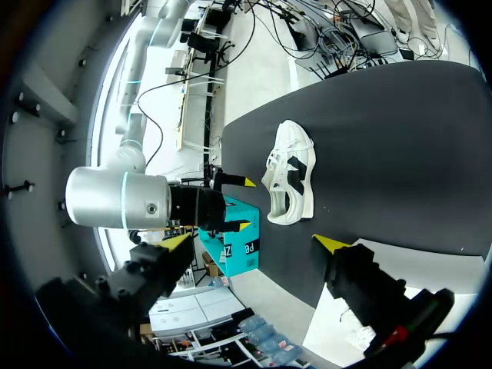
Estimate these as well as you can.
More than 6 centimeters wide: is that true of the shoe? Answer in JSON.

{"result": true}

From this vantage point, how far off is the shoe, in cm? Answer in JSON.

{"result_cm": 39.3}

